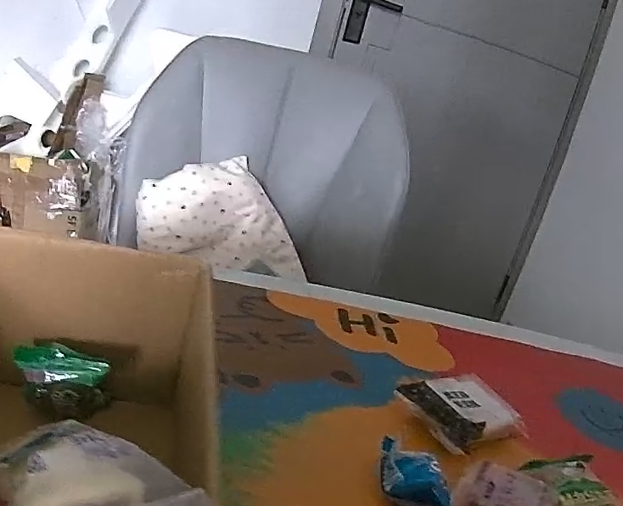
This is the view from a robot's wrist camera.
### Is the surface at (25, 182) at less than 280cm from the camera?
Yes

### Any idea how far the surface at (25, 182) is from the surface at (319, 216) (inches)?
About 42in.

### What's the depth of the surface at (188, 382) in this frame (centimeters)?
Looks like 30cm.

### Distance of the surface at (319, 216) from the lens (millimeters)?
Estimated at 1129mm.

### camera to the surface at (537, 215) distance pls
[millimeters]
Around 2118mm.

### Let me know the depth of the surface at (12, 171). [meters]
That's 1.71m.

